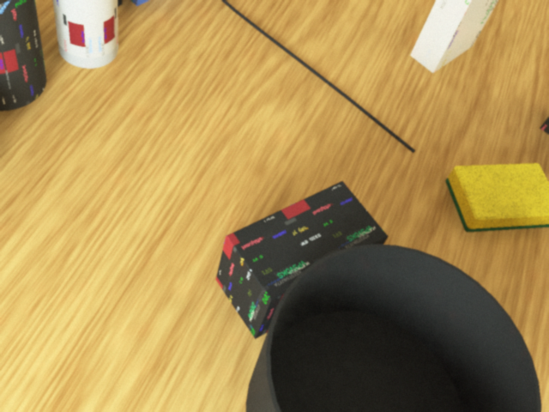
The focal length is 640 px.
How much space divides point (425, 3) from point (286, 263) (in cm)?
53.3

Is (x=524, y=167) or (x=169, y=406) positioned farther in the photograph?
(x=524, y=167)

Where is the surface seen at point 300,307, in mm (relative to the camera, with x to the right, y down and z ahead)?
(22, 86, 543)

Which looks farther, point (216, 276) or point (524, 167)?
point (524, 167)

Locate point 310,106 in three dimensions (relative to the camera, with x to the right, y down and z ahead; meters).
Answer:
(0.042, -0.115, 0.736)

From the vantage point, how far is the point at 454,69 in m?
0.820

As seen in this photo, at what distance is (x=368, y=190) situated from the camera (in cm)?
68.1

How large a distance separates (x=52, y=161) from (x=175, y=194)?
0.124 metres

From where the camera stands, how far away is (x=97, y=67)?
2.324 ft

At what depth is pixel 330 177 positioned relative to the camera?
2.237 ft

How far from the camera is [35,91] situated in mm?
652

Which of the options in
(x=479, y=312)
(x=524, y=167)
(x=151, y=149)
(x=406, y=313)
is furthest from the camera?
(x=524, y=167)

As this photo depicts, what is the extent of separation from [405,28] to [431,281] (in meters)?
0.441

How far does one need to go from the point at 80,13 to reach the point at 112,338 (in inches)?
12.94

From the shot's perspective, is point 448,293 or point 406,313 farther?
point 406,313

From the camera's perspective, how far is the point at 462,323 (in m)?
0.532

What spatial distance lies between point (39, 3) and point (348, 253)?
498 mm

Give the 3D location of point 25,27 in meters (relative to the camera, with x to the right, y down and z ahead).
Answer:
(-0.228, -0.164, 0.585)

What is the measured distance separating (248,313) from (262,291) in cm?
5.3

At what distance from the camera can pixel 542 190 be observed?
691 millimetres

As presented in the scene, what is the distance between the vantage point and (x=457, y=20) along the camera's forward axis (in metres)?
0.742

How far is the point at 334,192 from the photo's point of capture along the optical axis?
570mm

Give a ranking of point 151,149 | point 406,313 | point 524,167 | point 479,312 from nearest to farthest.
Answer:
point 479,312
point 406,313
point 151,149
point 524,167
